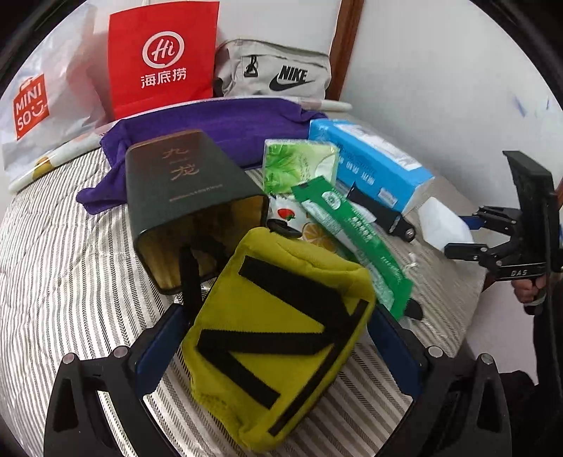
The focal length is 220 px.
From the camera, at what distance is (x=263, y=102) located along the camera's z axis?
0.380 metres

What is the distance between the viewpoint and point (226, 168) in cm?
12.8

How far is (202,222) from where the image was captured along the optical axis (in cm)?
10.7

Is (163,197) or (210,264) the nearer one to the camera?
(163,197)

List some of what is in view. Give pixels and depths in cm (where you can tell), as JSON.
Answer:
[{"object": "yellow pouch", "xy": [246, 281], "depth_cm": 10.0}, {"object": "grey Nike bag", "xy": [274, 74], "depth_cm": 39.5}, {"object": "sponge", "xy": [440, 225], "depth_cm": 17.9}, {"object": "red paper bag", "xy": [162, 56]}, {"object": "purple towel", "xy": [229, 120], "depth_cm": 34.3}, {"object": "green tissue pack", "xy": [299, 165], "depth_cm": 20.1}]

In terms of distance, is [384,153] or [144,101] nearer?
[384,153]

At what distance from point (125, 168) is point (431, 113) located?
733mm

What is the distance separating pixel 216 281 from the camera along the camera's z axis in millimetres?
104

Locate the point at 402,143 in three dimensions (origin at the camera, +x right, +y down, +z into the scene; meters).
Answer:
(0.410, -0.332, 0.573)

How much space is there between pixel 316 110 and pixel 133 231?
56.8cm

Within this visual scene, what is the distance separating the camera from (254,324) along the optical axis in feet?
0.305

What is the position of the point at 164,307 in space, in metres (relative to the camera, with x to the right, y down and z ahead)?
(-0.076, 0.042, 0.125)

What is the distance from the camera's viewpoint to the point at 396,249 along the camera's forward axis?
0.648ft

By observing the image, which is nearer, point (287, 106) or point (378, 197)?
point (378, 197)

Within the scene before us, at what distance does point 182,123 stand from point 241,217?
0.304 metres

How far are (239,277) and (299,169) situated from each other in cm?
14.2

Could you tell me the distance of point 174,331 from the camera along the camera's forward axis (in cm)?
8.9

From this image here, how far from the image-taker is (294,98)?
440mm
